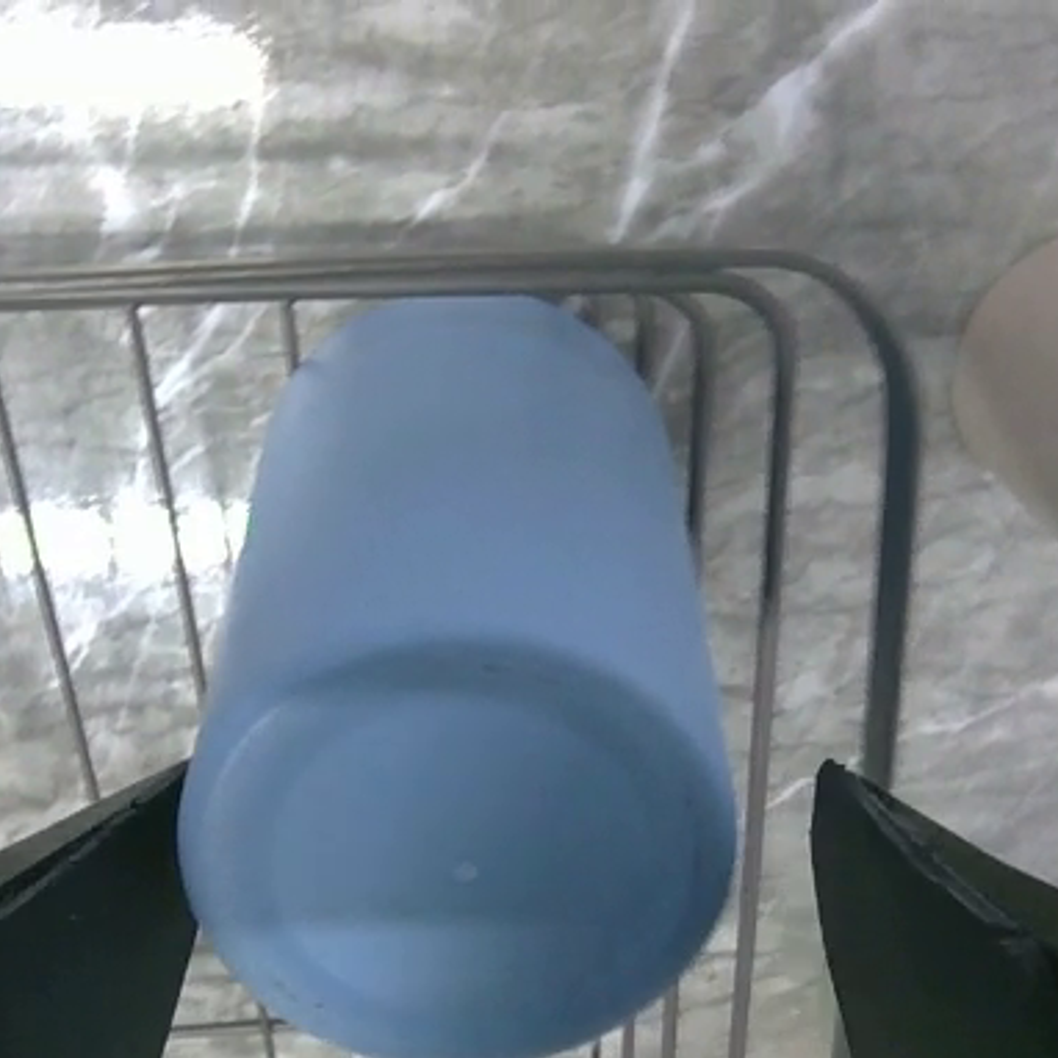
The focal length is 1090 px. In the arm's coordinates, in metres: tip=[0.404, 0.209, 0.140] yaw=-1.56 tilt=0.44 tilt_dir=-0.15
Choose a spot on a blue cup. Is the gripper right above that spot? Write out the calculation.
Blue cup: at (458, 804)
Spot straight below the gripper: (506, 793)
Error right in the picture ≈ -0.006 m
Error up in the picture ≈ 0.019 m
Picture right, in the arm's axes = (cos(yaw), sin(yaw)) = (cos(-1.56), sin(-1.56)) = (0.011, -1.000)
Picture up, in the arm's axes = (-sin(yaw), cos(yaw)) = (1.000, 0.011)
Move = error right · picture right + error up · picture up = -0.006 · (0.011, -1.000) + 0.019 · (1.000, 0.011) = (0.019, 0.006) m
Target = tip + move = (0.404, 0.209) + (0.019, 0.006) = (0.423, 0.215) m
Distance to move = √(0.019² + 0.006²) = 0.01992 m
Lined up (within 0.02 m)? 0.01992 < 0.02, so yes
